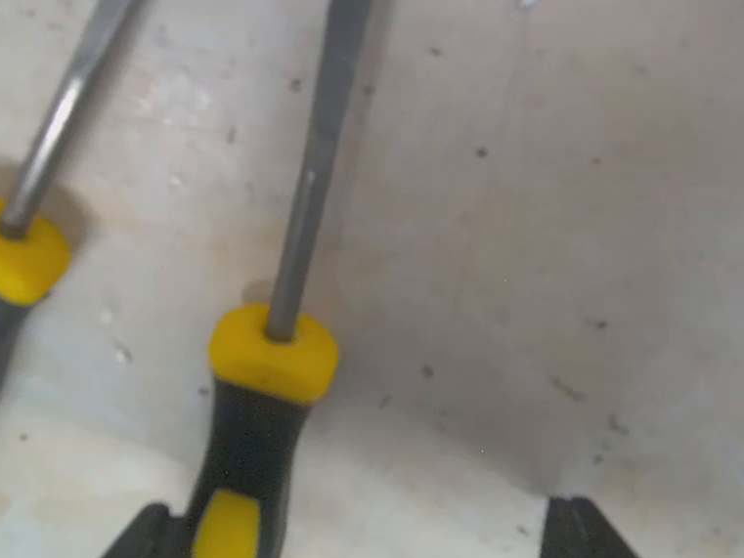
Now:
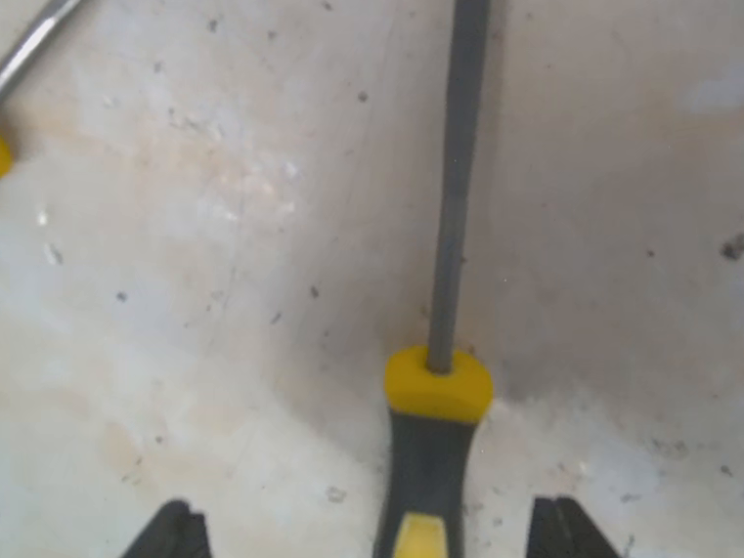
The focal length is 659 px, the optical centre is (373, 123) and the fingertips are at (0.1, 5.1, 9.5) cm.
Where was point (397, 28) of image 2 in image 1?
[522, 71]
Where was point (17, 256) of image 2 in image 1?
[79, 358]
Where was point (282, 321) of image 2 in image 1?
[390, 404]
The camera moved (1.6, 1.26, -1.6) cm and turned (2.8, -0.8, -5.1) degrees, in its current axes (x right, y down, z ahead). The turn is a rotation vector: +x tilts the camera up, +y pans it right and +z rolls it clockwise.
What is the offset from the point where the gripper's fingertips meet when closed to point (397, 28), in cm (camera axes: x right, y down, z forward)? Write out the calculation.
In image 1: (522, 71)
Lens distortion: small
Without the rotation = (522, 71) rotated by (-2.8, 0.8, 5.1) degrees = (534, 117)
Parallax in x = 534 - 397 = 137 px
Pixels from centre = 534 - 373 = 161 px
Depth = (focal length · move right - pixels from centre · move ahead) / parallax = (659 · 1.6 - 161 · (-1.6)) / 137 = (1054.4 - (-257.6)) / 137 = 1312 / 137 = 9.6 cm
Right of the camera = (x - centre x) · depth / focal length = (397 - 373) · 9.6 / 659 = 0.3 cm
Down from the camera = (y - centre y) · depth / focal length = (28 - 123) · 9.6 / 659 = -1.4 cm
Offset = (right, down, depth) - fingertips = (0.3, -1.4, 9.6) - (0.1, 5.1, 9.5) = (0.2, -6.5, 0.1) cm
Between the fingers? no
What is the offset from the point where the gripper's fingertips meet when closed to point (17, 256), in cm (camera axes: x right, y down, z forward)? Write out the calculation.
In image 1: (79, 358)
Lens distortion: small
Without the rotation = (79, 358) rotated by (-2.8, 0.8, 5.1) degrees = (63, 366)
Parallax in y = 366 - 256 = 110 px
Pixels from centre = 366 - 123 = 243 px
Depth = (focal length · move down - pixels from centre · move ahead) / parallax = (659 · 1.26 - 243 · (-1.6)) / 110 = (830.34 - (-388.8)) / 110 = 1219.14 / 110 = 11.1 cm
Right of the camera = (x - centre x) · depth / focal length = (17 - 373) · 11.1 / 659 = -6.0 cm
Down from the camera = (y - centre y) · depth / focal length = (256 - 123) · 11.1 / 659 = 2.2 cm
Offset = (right, down, depth) - fingertips = (-6.0, 2.2, 11.1) - (0.1, 5.1, 9.5) = (-6.1, -2.9, 1.6) cm
Between the fingers? no
